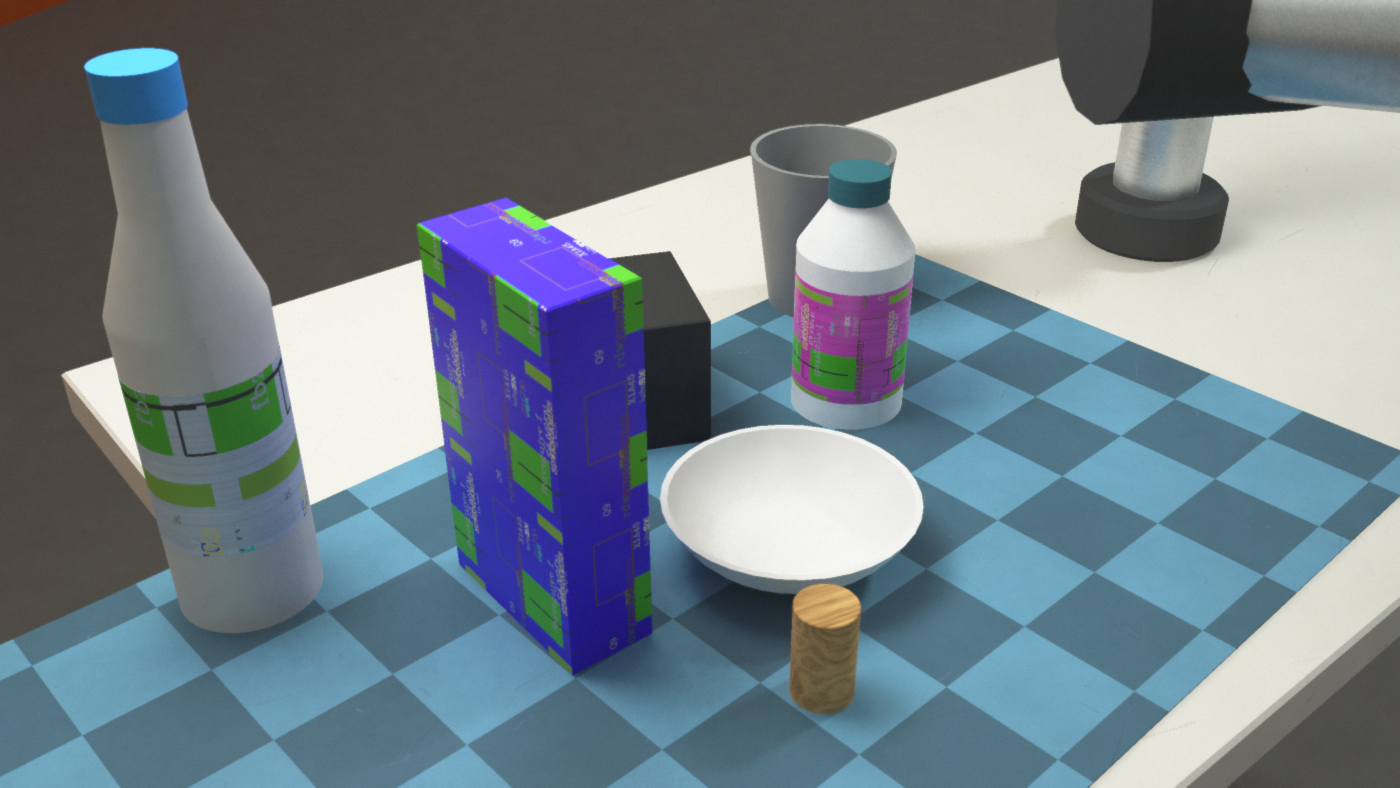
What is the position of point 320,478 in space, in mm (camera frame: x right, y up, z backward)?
(-184, -41, -650)

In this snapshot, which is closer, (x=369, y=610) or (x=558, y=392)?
(x=558, y=392)

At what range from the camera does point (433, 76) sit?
366.3 centimetres

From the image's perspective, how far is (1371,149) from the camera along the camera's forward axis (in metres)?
1.01

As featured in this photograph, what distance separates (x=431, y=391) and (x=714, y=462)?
0.18 meters

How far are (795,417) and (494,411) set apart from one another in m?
0.23

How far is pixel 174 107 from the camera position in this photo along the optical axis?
0.46m

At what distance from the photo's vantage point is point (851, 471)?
62.0 centimetres

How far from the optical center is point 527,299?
0.45 meters

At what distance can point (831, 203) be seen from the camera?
0.65 metres

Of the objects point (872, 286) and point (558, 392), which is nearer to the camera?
point (558, 392)

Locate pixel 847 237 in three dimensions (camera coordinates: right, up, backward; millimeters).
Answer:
(70, 75, -637)

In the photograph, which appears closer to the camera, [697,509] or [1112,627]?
[1112,627]

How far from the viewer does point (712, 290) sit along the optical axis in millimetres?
818

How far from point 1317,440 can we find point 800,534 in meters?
0.28

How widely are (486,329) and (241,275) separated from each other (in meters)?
0.10

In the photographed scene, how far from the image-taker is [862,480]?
616 millimetres
